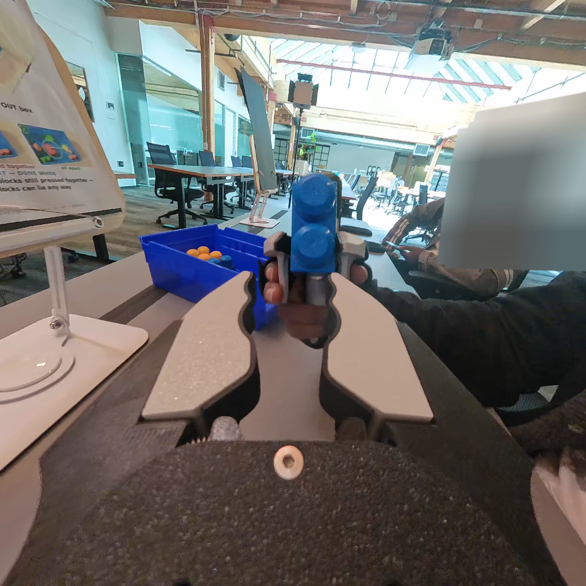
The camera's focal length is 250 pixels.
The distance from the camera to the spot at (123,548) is 3.8 cm.
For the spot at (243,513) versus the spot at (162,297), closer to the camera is the spot at (243,513).
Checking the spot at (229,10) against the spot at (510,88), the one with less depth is the spot at (229,10).
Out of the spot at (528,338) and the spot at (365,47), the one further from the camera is the spot at (365,47).
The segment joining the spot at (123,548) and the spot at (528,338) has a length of 44.5 cm.
